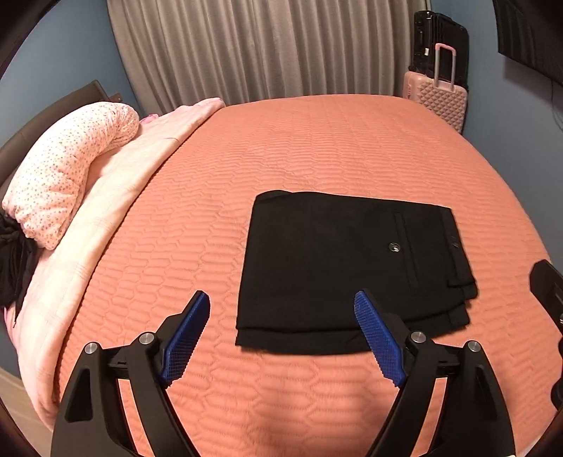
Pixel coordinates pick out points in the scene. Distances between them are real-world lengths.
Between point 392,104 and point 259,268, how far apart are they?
1.036 meters

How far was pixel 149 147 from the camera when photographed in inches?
28.55

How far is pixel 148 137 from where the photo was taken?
31.91 inches

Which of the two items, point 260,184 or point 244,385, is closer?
point 244,385

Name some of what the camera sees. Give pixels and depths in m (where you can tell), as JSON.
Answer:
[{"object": "pale pink blanket", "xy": [116, 197], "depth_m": 0.527}, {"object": "orange quilted bed", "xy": [282, 158], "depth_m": 0.582}, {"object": "pink spotted pillow", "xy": [70, 169]}, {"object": "pink suitcase", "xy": [440, 95], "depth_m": 0.888}]

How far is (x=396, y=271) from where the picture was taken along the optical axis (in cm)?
30.1

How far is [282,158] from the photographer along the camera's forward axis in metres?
0.581

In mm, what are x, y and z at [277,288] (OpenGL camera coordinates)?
(-10, -71, -306)

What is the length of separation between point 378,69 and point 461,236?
149.5cm

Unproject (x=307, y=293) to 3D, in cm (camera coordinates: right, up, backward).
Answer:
(3.1, -7.5, -29.8)

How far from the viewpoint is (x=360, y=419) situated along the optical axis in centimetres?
19.2

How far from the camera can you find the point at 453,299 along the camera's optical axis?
10.01 inches

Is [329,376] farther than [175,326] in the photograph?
Yes

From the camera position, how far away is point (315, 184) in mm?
488

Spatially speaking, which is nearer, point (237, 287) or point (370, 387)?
point (370, 387)

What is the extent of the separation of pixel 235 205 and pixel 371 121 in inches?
24.72

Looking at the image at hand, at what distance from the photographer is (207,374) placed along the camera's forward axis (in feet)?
0.811

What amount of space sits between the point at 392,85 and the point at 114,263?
1.846 m
